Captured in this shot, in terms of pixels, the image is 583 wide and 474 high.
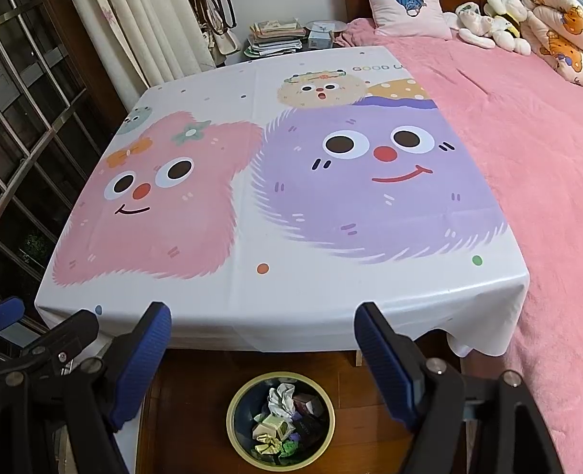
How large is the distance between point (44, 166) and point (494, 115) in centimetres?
121.2

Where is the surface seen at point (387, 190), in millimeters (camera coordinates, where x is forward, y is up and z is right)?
(337, 55, 116)

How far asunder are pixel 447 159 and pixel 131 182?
488mm

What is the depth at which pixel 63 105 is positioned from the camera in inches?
23.77

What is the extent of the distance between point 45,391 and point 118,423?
33mm

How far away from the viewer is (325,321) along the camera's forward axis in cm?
27.2

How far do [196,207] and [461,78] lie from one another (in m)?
0.88

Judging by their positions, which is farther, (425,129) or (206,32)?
(206,32)

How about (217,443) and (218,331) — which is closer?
(218,331)

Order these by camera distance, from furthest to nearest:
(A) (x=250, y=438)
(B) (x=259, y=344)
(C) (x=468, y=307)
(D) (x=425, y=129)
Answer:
(A) (x=250, y=438) → (D) (x=425, y=129) → (B) (x=259, y=344) → (C) (x=468, y=307)

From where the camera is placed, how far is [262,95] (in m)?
0.52

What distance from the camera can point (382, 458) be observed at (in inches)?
25.13

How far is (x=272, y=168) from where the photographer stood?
1.276 ft

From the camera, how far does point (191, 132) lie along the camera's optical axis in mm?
482

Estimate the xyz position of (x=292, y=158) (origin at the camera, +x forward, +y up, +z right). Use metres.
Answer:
(0.393, 0.107, 0.002)

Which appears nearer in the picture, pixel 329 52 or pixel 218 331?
pixel 218 331

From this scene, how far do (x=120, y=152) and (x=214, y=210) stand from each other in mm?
310

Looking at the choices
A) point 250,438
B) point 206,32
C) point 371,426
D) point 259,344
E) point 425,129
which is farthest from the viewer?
point 206,32

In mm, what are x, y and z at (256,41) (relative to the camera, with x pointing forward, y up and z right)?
(1084, 861, -137)

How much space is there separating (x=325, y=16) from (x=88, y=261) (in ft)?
5.04

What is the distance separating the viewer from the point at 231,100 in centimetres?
52.9

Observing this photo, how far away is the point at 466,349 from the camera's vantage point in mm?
360

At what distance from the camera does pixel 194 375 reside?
869mm
